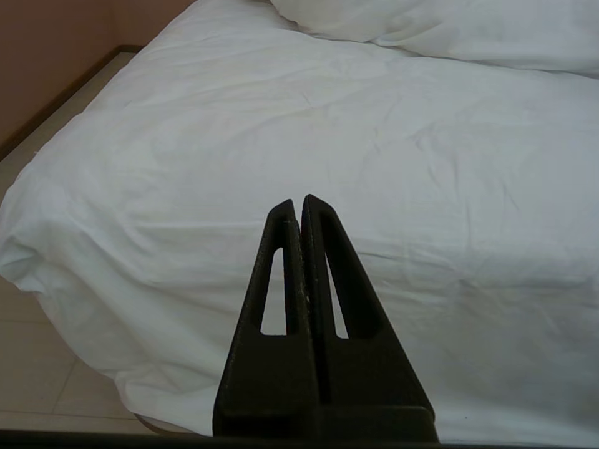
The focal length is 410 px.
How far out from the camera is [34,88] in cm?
149.2

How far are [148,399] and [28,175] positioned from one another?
0.851 ft

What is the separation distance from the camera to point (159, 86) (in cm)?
47.4

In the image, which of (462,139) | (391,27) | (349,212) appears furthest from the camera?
(391,27)

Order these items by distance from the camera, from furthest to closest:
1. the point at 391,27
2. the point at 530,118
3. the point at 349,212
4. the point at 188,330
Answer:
the point at 391,27 → the point at 530,118 → the point at 188,330 → the point at 349,212

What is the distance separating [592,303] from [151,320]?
0.381 meters

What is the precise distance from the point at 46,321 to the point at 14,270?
0.604m

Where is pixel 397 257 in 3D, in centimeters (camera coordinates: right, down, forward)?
(7.8, 2.7, 34.2)

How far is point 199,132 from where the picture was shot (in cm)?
39.4

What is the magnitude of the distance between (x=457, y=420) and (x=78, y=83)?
204.0cm

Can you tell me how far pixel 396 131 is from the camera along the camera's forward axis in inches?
17.00

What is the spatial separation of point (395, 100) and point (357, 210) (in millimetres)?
212

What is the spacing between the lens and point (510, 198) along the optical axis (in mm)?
369

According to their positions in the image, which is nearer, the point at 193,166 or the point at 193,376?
the point at 193,166

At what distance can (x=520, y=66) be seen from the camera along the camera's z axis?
632mm

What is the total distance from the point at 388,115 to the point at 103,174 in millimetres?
302

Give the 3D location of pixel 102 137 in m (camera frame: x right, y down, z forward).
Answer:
(-0.189, -0.083, 0.376)

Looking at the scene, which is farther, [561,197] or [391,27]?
[391,27]

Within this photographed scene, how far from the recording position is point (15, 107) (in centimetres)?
139.2

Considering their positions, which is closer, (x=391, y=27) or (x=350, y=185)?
(x=350, y=185)

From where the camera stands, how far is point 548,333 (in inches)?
15.06

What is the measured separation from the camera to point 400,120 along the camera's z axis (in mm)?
454

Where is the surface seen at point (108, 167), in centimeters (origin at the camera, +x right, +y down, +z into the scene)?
(-17.0, -5.1, 35.1)
